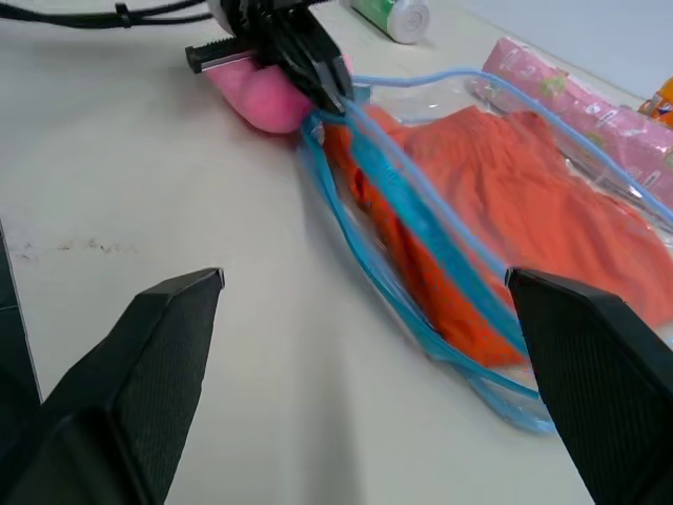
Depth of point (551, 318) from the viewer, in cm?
Roughly 8.2 cm.

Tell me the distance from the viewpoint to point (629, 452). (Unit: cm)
Roughly 6.0 cm.

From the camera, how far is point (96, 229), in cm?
Roughly 20.1 cm.

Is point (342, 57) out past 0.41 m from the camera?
No.

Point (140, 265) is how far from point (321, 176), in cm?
Roughly 11.9 cm.

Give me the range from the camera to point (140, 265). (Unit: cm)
Roughly 19.2 cm.

